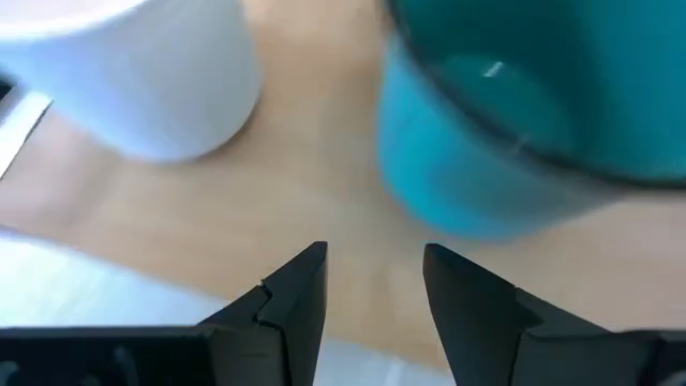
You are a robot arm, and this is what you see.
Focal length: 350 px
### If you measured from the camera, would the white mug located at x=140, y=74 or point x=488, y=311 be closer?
point x=488, y=311

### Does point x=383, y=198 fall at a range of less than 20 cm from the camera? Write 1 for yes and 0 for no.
1

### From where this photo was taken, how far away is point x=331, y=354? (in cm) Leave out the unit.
15.3

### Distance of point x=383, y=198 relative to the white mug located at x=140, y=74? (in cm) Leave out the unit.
11.2

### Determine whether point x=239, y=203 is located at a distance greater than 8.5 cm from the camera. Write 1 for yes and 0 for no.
1

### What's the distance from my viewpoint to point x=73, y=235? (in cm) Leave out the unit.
16.0

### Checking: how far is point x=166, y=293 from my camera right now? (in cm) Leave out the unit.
15.6

